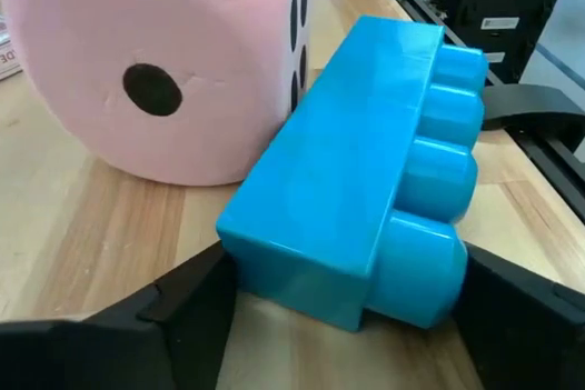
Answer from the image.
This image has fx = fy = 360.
Question: Suppose the image were accidentally flipped left-to-right. On which side of centre would the pink foam die seen at column 164, row 83 then be, right or left?
Answer: right

Question: To check whether a tray fits between them, you run a ruler from the pink foam die seen at column 164, row 83 toward the bright blue plastic building brick seen at column 353, row 183. Which way in the picture does it point, right or left?
Answer: right

